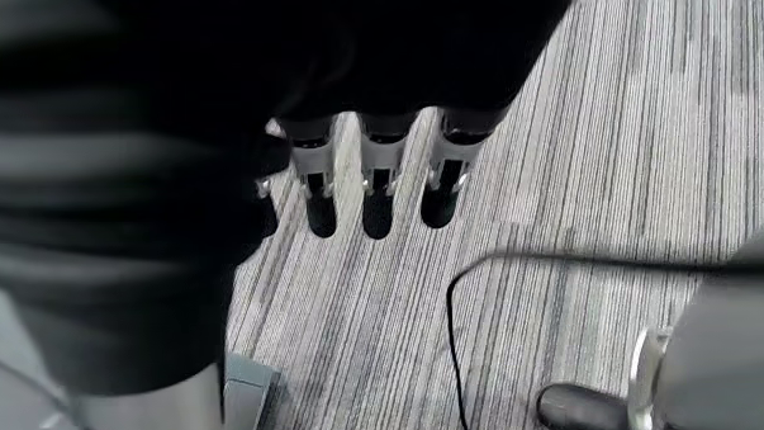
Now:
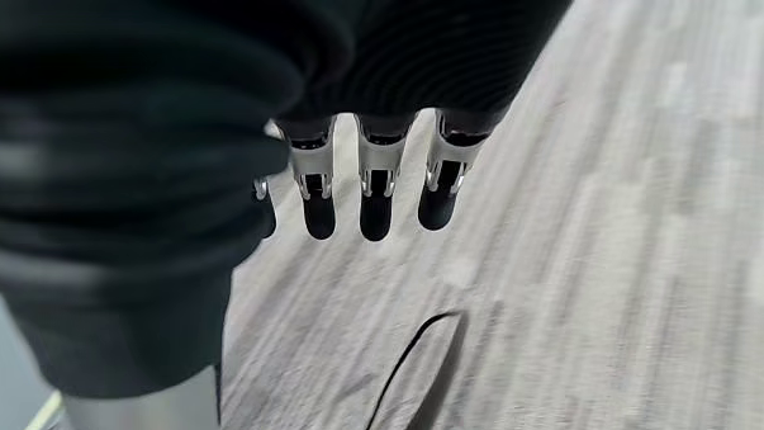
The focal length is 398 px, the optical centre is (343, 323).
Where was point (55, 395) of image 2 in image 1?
hidden
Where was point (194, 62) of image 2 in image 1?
on the gripper
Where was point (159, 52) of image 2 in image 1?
on the gripper
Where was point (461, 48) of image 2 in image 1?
on the gripper
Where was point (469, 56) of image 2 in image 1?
on the gripper
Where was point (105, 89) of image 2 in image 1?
on the gripper
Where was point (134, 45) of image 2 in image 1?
on the gripper
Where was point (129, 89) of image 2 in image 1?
on the gripper
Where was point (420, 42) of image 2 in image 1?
on the gripper
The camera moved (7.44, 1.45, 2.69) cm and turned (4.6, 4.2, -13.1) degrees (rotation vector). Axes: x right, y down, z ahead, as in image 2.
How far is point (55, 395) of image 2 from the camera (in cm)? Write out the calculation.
Match in image 1: hidden, so can't triangulate
Depth ~ 40.7 cm
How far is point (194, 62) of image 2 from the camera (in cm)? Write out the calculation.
Match in image 1: it moves with the camera, so can't triangulate
Depth ~ 4.3 cm
